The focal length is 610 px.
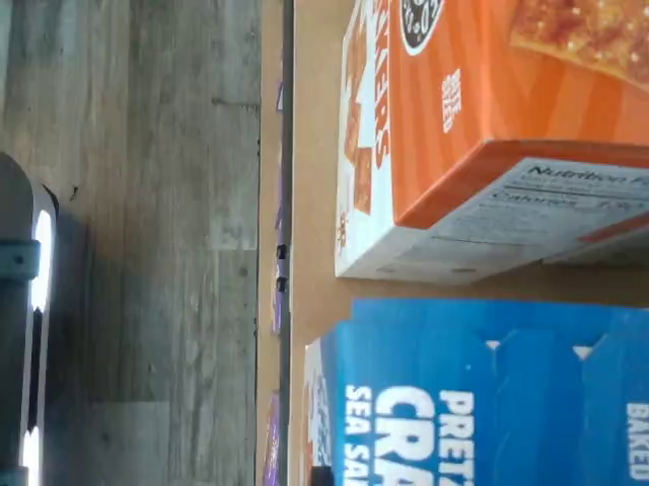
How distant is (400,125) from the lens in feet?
0.642

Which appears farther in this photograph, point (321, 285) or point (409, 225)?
point (321, 285)

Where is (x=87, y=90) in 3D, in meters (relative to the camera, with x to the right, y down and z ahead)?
(-0.421, -0.281, 1.056)

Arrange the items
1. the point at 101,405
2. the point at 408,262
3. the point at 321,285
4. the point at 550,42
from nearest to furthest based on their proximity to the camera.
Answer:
the point at 550,42
the point at 408,262
the point at 321,285
the point at 101,405

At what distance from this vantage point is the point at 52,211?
0.756 metres

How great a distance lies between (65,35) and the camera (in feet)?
3.504

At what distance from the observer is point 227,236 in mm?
1049

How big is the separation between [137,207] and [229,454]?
1.430 ft

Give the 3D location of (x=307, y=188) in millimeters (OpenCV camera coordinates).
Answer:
(-14, -36, 338)

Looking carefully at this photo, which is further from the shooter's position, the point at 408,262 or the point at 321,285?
the point at 321,285

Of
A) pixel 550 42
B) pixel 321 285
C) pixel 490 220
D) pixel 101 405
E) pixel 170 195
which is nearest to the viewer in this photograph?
pixel 550 42

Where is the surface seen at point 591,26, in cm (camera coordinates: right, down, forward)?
(5.5, -4.8, 13.0)

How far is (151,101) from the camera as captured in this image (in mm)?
1070

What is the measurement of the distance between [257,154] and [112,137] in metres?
0.246

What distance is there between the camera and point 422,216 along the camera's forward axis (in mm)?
187

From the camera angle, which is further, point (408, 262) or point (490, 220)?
point (408, 262)

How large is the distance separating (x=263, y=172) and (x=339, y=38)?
67.1cm

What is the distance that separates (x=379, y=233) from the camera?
22.5 cm

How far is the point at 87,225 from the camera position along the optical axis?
1017mm

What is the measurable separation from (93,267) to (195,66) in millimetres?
396

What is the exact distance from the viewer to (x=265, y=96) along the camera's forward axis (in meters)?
1.044

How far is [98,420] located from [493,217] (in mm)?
928

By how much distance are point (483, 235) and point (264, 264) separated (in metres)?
0.791
